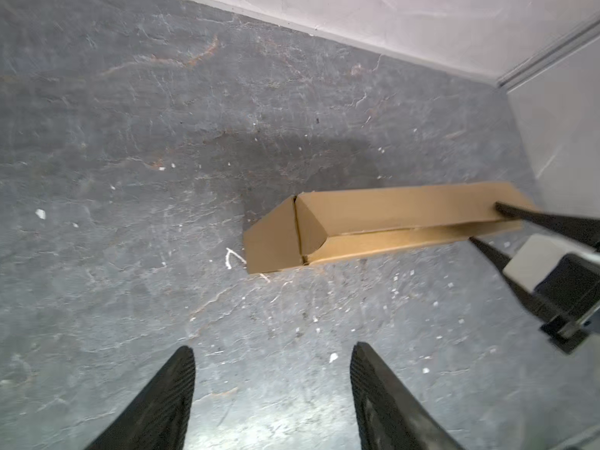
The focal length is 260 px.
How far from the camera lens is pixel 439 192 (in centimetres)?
25.5

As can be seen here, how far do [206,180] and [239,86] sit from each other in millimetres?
155

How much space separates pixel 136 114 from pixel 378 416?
372mm

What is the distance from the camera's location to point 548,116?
67.0cm

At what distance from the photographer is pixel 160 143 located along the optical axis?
0.310 metres

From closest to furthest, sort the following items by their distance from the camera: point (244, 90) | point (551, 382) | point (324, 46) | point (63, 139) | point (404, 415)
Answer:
point (404, 415) < point (63, 139) < point (244, 90) < point (324, 46) < point (551, 382)

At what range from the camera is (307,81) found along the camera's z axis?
43.4 cm

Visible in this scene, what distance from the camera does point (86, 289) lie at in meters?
0.249

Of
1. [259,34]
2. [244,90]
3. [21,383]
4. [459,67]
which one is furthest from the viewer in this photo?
[459,67]

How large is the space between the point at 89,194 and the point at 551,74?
0.965 meters

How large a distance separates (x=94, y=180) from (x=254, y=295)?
0.225 metres

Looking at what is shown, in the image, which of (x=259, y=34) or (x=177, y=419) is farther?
(x=259, y=34)

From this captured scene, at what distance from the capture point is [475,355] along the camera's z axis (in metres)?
0.456

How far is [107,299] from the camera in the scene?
10.04 inches

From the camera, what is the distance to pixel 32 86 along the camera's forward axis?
261 mm

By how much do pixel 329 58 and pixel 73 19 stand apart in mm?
389

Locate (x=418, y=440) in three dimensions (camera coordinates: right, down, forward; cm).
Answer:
(2.6, 4.5, 6.2)

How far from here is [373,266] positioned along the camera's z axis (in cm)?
40.9

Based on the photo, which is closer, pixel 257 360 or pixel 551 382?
pixel 257 360

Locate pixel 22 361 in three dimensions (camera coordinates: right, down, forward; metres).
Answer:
(-0.259, 0.120, 0.218)

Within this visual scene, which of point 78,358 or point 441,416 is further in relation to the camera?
point 441,416

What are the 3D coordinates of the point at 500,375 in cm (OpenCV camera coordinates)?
(32.6, 23.1, 47.1)

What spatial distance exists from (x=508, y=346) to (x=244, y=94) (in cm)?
59.4
